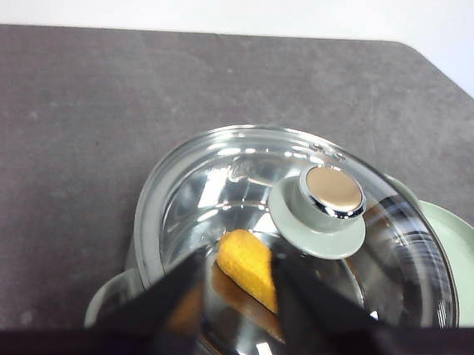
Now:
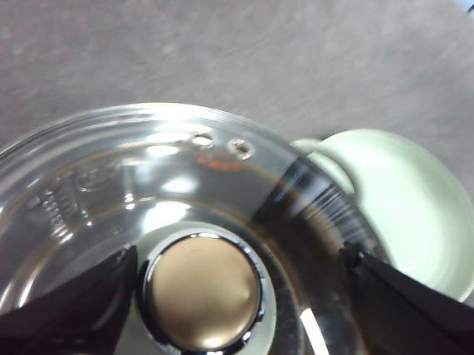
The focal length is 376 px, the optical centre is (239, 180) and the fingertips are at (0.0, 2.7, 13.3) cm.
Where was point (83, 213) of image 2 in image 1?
[224, 198]
